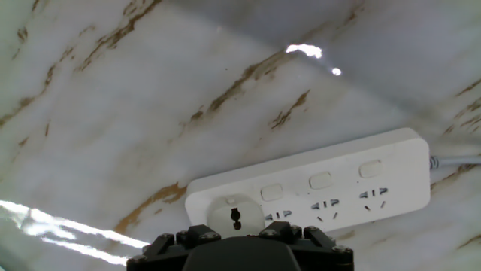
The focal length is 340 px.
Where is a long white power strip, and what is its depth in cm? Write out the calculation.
Position in the image: (341, 185)
Endpoints: (192, 222), (428, 164)
Size in the image = √((428 − 192)² + (222 − 164)²) = 243 px
Physical size ≈ 20.9 cm
Distance = focal length × physical size / size in the image = 340 × 20.9 / 243 = 29.2 cm
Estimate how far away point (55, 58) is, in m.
0.264
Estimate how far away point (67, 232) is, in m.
0.332
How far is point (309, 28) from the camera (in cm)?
26.5
